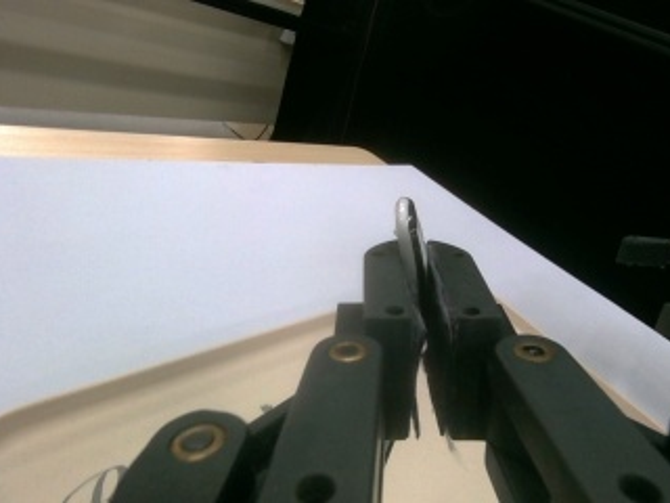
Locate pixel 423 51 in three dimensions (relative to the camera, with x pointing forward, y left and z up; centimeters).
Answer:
(136.7, -27.3, 61.1)

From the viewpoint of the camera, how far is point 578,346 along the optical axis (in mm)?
405

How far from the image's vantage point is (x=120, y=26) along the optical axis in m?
1.316

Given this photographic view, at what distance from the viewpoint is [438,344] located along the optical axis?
3.35 inches

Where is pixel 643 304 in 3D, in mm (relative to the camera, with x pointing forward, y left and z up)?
(1038, -748, -130)

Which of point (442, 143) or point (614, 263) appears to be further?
point (442, 143)

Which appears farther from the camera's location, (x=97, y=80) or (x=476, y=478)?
(x=97, y=80)

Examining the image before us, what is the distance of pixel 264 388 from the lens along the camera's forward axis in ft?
0.813

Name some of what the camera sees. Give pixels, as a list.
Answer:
- thin handle [407, 225]

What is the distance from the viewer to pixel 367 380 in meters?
0.065

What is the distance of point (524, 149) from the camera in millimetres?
1196

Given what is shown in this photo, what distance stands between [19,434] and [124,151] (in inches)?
13.24

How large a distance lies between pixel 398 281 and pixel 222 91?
1685mm

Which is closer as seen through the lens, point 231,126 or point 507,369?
point 507,369

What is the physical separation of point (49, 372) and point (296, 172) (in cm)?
33.9

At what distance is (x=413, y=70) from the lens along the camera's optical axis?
4.596ft

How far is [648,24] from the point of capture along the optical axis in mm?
967

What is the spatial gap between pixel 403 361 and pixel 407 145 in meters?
1.443
